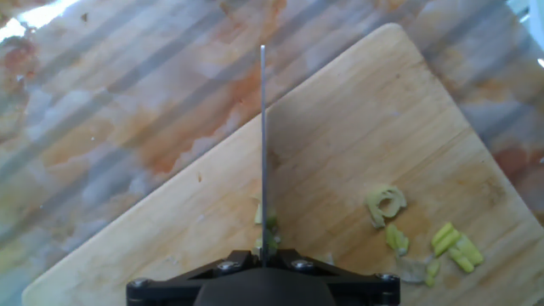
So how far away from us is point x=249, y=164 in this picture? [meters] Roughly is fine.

The depth is 0.27 meters.

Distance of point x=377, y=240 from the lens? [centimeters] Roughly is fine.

Approximately 28 centimeters.

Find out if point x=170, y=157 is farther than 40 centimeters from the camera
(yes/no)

No.

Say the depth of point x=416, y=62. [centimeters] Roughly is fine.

I'd estimate 28 centimeters.

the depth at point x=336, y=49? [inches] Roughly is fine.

Point x=336, y=49 sits about 11 inches away.

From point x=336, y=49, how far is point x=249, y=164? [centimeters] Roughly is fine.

approx 11 centimeters

